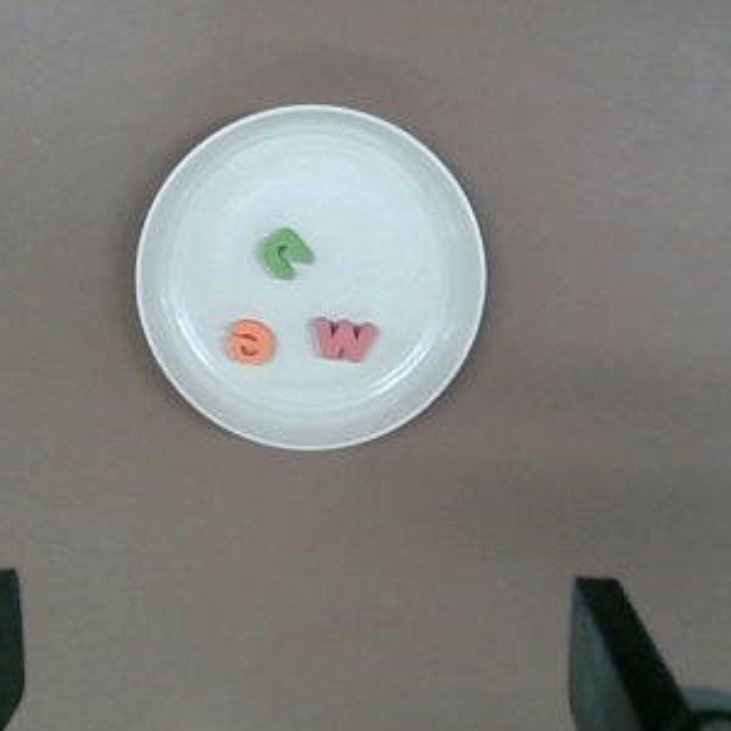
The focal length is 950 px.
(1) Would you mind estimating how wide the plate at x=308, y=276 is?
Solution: Looks like 198mm.
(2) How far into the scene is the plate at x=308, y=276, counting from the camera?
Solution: Around 553mm.
